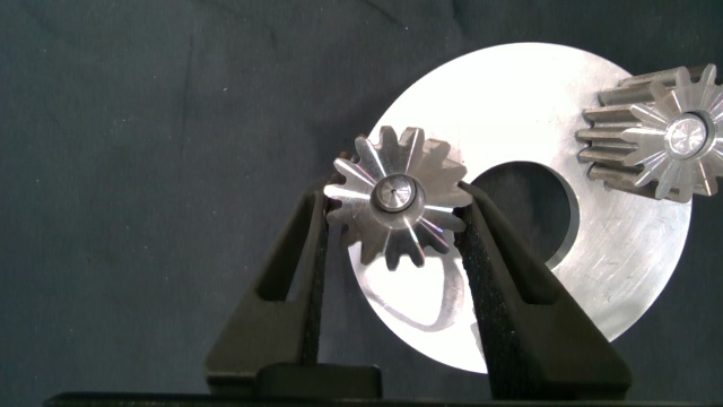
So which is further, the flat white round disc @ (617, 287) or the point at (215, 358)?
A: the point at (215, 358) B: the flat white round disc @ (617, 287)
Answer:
B
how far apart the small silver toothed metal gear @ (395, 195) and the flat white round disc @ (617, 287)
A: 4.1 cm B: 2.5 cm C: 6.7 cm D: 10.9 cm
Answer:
D
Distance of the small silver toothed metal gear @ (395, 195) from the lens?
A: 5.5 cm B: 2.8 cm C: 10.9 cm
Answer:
C
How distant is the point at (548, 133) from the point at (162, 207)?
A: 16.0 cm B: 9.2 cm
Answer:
A
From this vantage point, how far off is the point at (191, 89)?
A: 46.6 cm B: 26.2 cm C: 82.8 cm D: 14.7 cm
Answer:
D
